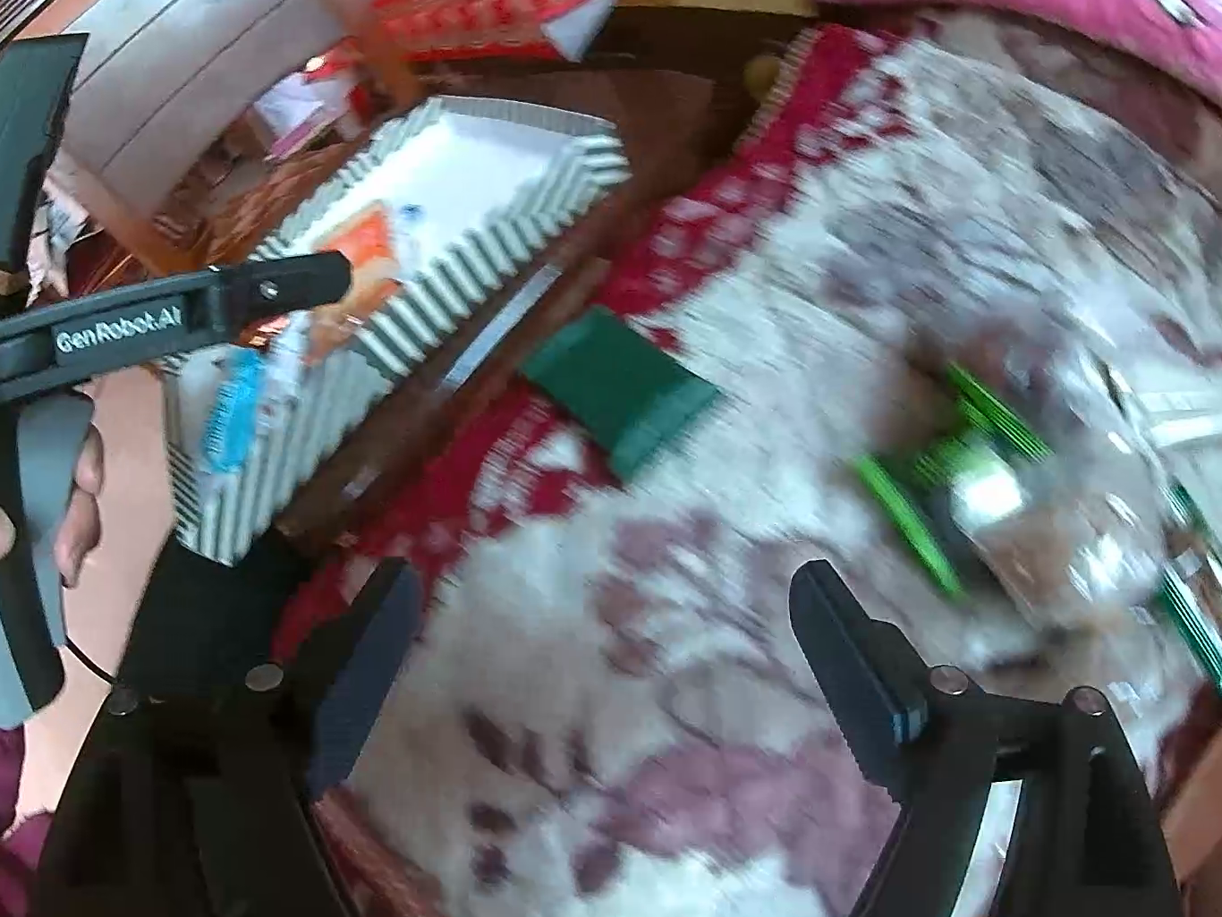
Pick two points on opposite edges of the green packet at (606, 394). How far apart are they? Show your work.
Actual size ~ 4.7 cm
Edge pixels: (577, 421), (657, 348)
Apparent size = sqrt((657 - 577)**2 + (421 - 348)**2) = 108 px
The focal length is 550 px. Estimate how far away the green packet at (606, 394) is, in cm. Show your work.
Distance from the camera = focal length * actual size / apparent size = 550 * 4.7 / 108 = 23.9 cm
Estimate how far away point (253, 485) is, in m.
0.238
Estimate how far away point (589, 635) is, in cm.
18.8
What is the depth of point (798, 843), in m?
0.131
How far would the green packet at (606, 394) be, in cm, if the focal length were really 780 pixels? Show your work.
Distance from the camera = focal length * actual size / apparent size = 780 * 4.7 / 108 = 33.9 cm
